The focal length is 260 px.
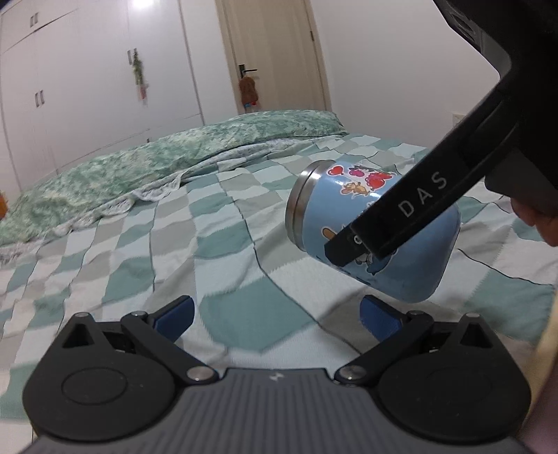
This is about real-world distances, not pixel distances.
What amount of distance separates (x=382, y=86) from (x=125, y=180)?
74.02 inches

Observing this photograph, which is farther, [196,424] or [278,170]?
[278,170]

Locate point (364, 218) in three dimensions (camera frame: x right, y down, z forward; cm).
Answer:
(3.4, -0.6, 9.9)

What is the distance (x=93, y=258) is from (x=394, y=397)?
2.009 ft

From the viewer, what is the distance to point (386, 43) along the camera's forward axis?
4.685 feet

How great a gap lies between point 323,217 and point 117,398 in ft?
0.472

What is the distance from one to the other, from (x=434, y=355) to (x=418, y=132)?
1971 millimetres

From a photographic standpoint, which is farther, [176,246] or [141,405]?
[176,246]

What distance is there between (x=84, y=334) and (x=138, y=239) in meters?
0.481

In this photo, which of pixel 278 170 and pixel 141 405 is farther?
pixel 278 170

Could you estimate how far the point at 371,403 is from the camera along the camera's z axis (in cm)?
4.8

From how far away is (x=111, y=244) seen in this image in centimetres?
52.4

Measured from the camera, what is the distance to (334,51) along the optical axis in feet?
6.314

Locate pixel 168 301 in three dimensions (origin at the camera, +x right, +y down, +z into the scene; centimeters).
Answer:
(-13.9, 8.6, 30.2)

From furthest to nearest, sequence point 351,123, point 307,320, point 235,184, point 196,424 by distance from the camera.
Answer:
1. point 351,123
2. point 235,184
3. point 307,320
4. point 196,424

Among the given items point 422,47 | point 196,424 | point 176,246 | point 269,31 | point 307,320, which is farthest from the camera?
point 269,31

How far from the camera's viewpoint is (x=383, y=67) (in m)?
1.578

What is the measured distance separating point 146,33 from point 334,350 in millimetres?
2295

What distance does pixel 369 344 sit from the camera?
0.209 m

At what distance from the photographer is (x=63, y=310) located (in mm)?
321

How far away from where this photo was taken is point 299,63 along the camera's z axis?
2015mm

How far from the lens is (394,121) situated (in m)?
1.751

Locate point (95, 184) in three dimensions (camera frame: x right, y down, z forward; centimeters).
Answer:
(-70.1, -18.6, 81.0)
